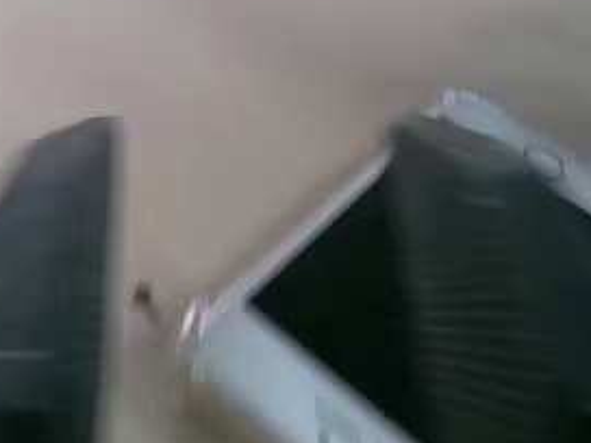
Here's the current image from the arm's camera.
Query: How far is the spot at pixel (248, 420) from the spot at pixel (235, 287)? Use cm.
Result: Roughly 2.5cm in a straight line.
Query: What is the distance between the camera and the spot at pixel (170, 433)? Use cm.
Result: That's 13.3cm.
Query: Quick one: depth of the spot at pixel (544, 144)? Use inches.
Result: Approximately 8.6in.
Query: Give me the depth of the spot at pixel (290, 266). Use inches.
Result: The depth is 6.4in.
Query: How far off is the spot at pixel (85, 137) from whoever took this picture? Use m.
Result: The depth is 0.091m.
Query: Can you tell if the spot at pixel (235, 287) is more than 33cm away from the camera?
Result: nope
